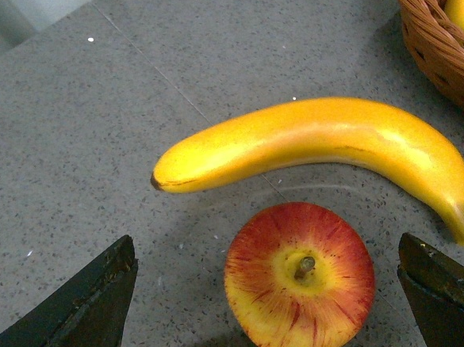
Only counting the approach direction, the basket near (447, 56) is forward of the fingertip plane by 0.097 m.
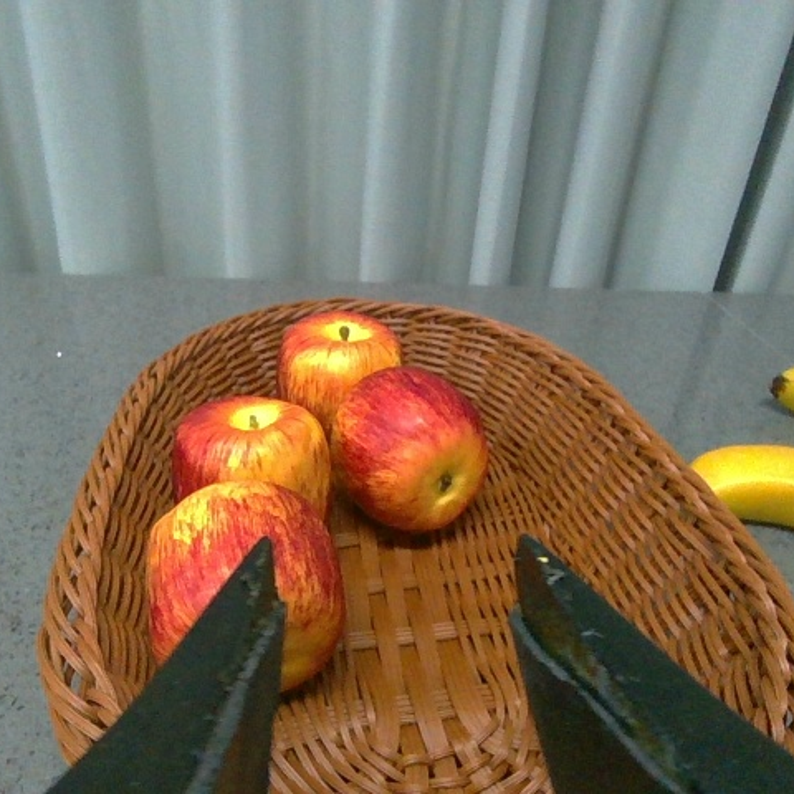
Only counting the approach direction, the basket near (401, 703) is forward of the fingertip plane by 0.072 m.
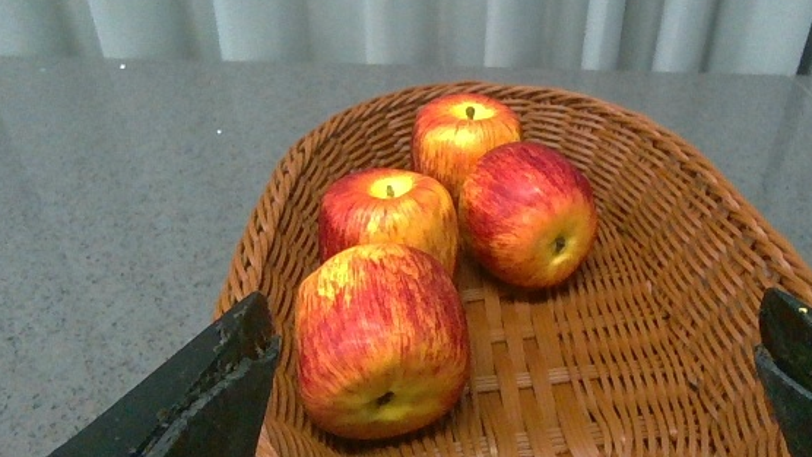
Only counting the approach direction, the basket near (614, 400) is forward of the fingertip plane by 0.091 m.
